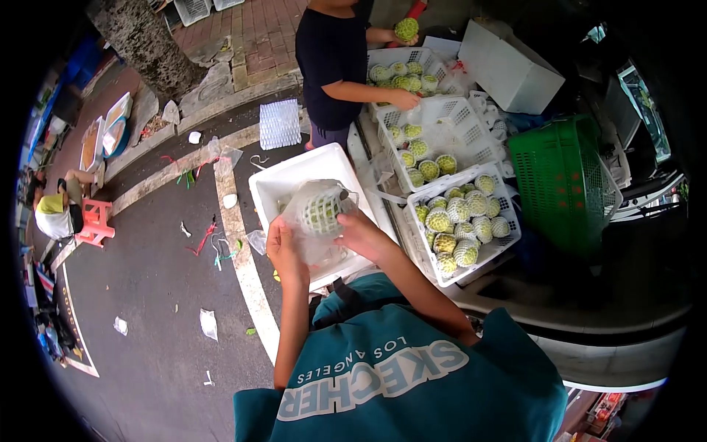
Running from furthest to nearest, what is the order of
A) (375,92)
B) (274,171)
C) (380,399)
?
(274,171) > (375,92) > (380,399)

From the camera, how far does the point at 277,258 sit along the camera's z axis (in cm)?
33.0

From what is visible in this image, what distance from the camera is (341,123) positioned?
89.3 centimetres

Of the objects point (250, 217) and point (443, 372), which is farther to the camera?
point (250, 217)

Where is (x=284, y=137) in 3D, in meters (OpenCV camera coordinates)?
(-0.518, -0.539, 1.403)

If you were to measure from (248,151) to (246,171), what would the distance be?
0.149 metres

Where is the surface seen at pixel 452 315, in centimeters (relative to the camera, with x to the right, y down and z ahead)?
(16.6, 17.7, 35.6)

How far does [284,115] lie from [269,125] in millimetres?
126

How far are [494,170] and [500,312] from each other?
79.9 cm

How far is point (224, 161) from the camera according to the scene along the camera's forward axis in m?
1.312

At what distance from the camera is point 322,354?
0.291m

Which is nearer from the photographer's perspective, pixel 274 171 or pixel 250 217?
pixel 274 171

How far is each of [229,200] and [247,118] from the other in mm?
612

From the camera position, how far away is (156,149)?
4.035ft

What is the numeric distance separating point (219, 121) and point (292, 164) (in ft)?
3.517

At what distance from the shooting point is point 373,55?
872 mm

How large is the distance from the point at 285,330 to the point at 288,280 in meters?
0.085

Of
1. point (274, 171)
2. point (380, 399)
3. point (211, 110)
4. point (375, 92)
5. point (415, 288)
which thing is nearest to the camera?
point (380, 399)

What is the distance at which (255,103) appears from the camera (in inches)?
53.21

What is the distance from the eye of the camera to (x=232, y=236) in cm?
126.1

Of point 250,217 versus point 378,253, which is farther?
point 250,217

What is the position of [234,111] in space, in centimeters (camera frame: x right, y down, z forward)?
(-91.3, -76.7, 132.7)

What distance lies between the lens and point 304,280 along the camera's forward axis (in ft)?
1.117
